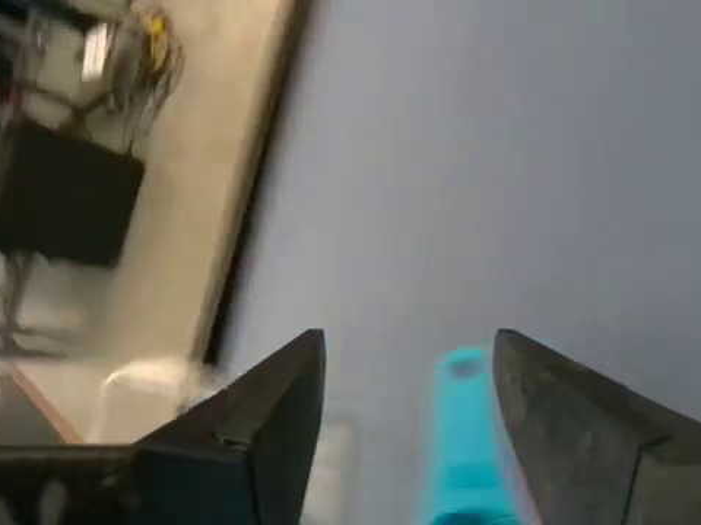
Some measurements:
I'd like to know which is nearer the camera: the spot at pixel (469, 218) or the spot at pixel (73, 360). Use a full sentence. Looking at the spot at pixel (469, 218) and the spot at pixel (73, 360), what sits nearer the lens is the spot at pixel (469, 218).
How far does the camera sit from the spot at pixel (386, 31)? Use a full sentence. From the viewpoint of this photo, the spot at pixel (386, 31) is 36.4 centimeters away.
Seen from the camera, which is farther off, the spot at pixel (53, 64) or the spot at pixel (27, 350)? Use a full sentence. For the spot at pixel (53, 64) versus the spot at pixel (27, 350), the deeper object is the spot at pixel (53, 64).
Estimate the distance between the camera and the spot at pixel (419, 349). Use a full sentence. The camera is separated from the spot at pixel (419, 349) by 28.5 centimeters.
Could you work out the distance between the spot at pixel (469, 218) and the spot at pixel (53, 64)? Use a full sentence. The spot at pixel (469, 218) and the spot at pixel (53, 64) sit about 401.0 centimeters from each other.
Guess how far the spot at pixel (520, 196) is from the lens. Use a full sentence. Seen from the camera, the spot at pixel (520, 196) lies at a depth of 26.3 centimeters.
